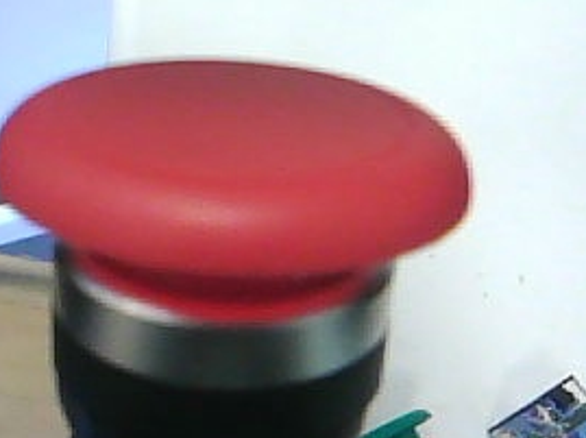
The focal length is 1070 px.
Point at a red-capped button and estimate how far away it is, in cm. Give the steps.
Location: (210, 177)
Edges: (1, 188), (467, 188)
Apparent size = 467 − 1 = 466 px
Actual size ≈ 3.7 cm
Distance from the camera = focal length × actual size ÷ apparent size = 1070 × 3.7 ÷ 466 = 8.5 cm
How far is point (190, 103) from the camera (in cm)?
9.2
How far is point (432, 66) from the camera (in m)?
0.555
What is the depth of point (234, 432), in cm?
8.6
